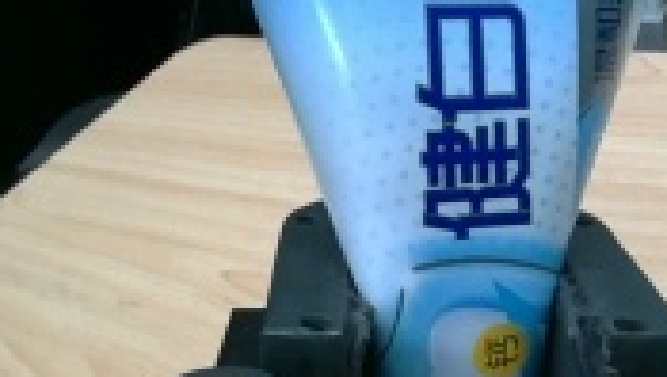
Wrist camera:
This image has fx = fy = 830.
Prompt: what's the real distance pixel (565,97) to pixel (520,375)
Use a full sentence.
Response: Measured point to point, pixel (565,97) and pixel (520,375) are 2.8cm apart.

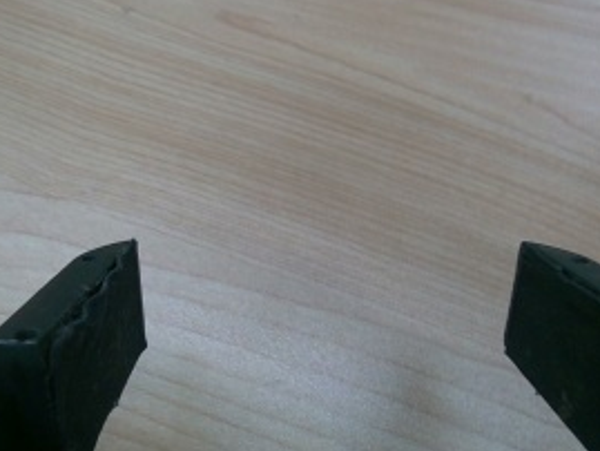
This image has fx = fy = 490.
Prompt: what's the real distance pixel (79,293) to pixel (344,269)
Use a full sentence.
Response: Measured point to point, pixel (79,293) and pixel (344,269) are 8.4cm apart.

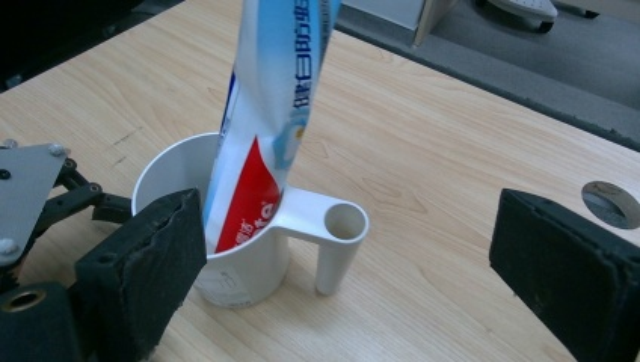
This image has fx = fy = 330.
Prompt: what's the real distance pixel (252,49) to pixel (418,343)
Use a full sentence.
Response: Measured point to point, pixel (252,49) and pixel (418,343) are 20.3cm apart.

